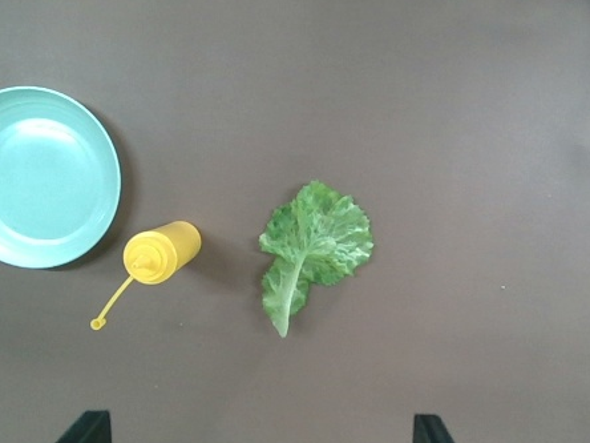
Query: Taking error as where the robot ended minus where it should be, in image x increasing rightward: if it should be at the green lettuce leaf but ended at the yellow squeeze bottle seen at (157, 253), is the error negative or positive?
Result: Negative.
Query: From the camera's perspective, should a hand pushing the yellow squeeze bottle seen at (157, 253) sideways toward the gripper start on its left or right side?
Result: Left.
